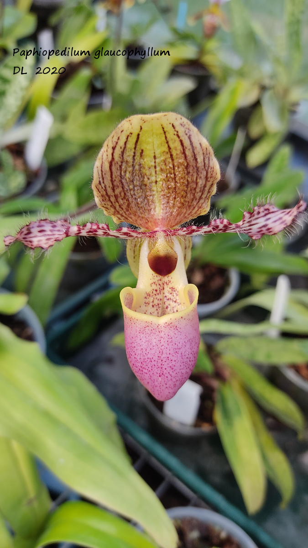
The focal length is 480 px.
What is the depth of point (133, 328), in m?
0.233
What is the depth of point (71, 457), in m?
0.244
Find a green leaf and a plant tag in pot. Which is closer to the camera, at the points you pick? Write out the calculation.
Green leaf: pixel (240, 445), depth: about 31.6 cm
Plant tag in pot: pixel (38, 138), depth: about 41.5 cm
Comparison: 31.6 < 41.5
Closer: green leaf
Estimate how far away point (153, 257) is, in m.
0.253
